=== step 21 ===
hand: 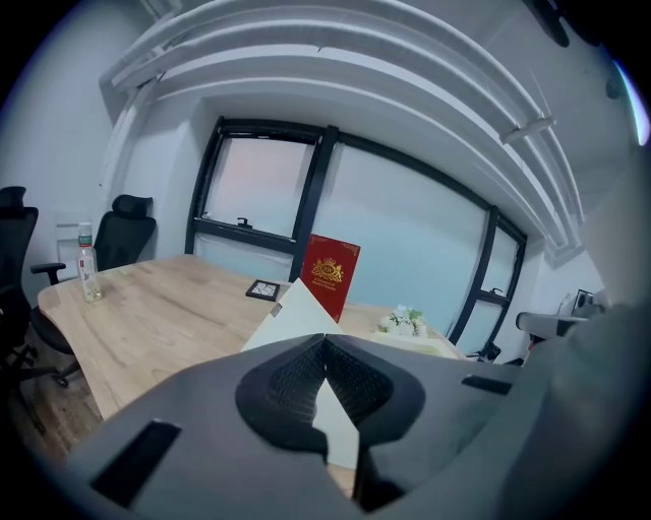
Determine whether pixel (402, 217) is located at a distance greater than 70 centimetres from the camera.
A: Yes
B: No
A: Yes
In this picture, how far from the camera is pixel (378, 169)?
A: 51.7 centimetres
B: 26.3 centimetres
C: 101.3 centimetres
C: 101.3 centimetres
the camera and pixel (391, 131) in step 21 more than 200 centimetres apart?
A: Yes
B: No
B: No
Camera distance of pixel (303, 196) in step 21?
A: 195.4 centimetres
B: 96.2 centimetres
B: 96.2 centimetres
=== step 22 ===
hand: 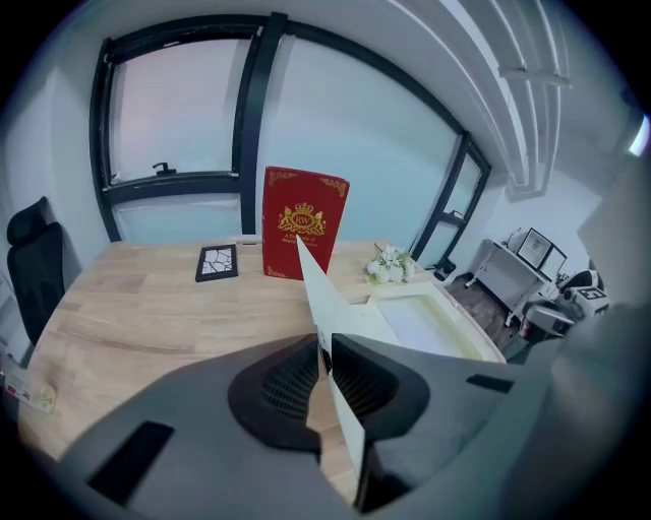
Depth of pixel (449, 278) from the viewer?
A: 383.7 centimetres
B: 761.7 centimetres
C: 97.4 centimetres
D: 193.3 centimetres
D: 193.3 centimetres
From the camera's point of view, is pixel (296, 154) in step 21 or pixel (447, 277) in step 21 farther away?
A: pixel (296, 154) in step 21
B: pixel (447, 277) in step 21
B: pixel (447, 277) in step 21
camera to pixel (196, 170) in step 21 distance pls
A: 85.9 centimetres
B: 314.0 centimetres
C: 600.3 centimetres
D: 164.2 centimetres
A: 85.9 centimetres
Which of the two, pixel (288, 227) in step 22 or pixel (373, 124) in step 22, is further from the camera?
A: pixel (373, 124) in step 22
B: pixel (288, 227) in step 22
A: pixel (373, 124) in step 22
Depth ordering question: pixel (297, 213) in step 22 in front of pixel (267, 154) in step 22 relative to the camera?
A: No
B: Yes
B: Yes
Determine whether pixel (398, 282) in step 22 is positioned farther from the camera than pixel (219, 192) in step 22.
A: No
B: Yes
A: No
